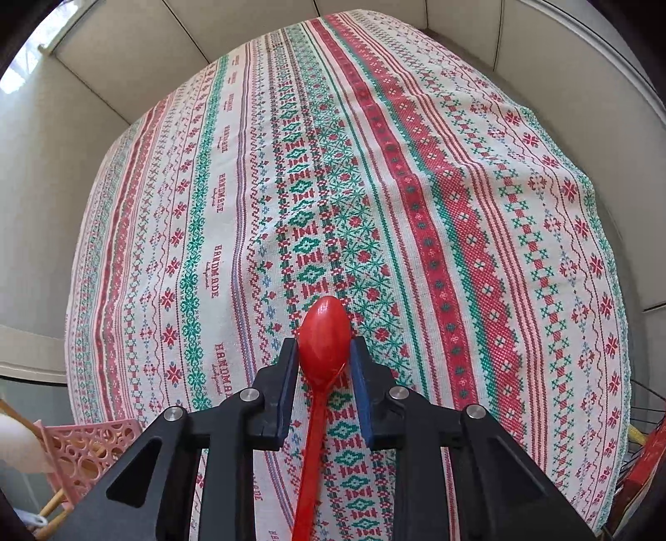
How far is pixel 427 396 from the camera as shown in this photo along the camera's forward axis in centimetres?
11.4

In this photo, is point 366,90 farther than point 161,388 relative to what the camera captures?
Yes

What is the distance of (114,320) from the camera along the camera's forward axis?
0.599ft

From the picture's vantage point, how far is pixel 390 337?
128 millimetres

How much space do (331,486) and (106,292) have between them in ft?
0.93

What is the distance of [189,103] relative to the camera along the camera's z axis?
259mm

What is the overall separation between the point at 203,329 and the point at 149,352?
0.214 ft

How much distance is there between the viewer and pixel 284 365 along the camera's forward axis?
99mm

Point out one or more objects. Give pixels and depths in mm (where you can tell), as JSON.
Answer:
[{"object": "red spoon", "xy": [323, 341], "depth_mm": 118}, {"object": "pink holder", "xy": [90, 450]}]

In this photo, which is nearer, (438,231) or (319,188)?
(438,231)

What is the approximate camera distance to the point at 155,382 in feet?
0.52

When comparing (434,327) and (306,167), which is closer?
(434,327)

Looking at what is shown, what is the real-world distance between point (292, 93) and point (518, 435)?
32.9 cm

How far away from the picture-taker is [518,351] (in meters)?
0.10

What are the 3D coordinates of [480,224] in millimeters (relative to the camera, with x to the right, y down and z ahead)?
(91, -33, 127)

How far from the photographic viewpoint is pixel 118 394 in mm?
165

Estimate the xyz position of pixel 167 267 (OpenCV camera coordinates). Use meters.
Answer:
(-0.132, -0.011, 0.185)

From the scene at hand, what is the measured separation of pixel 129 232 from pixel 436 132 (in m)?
0.31
